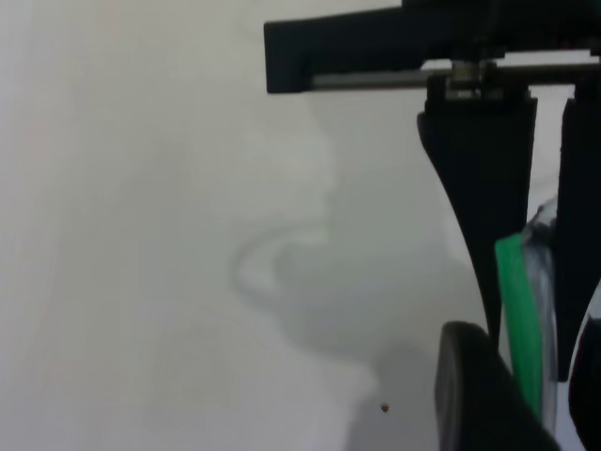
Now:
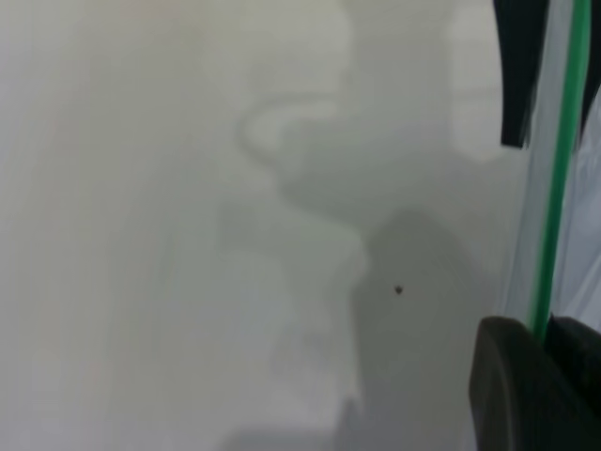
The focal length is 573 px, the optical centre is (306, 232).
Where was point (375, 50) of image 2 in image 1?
[345, 154]
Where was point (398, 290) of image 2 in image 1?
[384, 408]
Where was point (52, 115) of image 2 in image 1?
[25, 243]
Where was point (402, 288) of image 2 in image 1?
[388, 406]
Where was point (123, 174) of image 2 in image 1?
[96, 301]
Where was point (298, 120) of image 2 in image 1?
[271, 232]
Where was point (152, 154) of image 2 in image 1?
[125, 278]
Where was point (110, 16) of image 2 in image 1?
[82, 137]
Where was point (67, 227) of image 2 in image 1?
[40, 363]
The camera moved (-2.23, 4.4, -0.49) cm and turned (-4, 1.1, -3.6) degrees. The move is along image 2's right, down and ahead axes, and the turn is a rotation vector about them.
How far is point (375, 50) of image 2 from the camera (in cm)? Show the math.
In image 1: (345, 154)
Lens distortion: small
With the camera's turn undone = (345, 154) rotated by (4, -1.1, 3.6) degrees = (340, 115)
Parallax in y = 115 - 50 = 65 px
Pixels from centre = 115 - 232 = -117 px
Depth = (focal length * move down - pixels from centre * move ahead) / parallax = (573 * 4.4 - (-117) * (-0.49)) / 65 = (2521.2 - 57.33) / 65 = 2463.87 / 65 = 37.9 cm
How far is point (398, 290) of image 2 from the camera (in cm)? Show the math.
In image 1: (384, 408)
Lens distortion: small
With the camera's turn undone = (384, 408) rotated by (4, -1.1, 3.6) degrees = (362, 369)
Parallax in y = 369 - 290 = 79 px
Pixels from centre = 369 - 232 = 137 px
Depth = (focal length * move down - pixels from centre * move ahead) / parallax = (573 * 4.4 - 137 * (-0.49)) / 79 = (2521.2 - (-67.13)) / 79 = 2588.33 / 79 = 32.8 cm
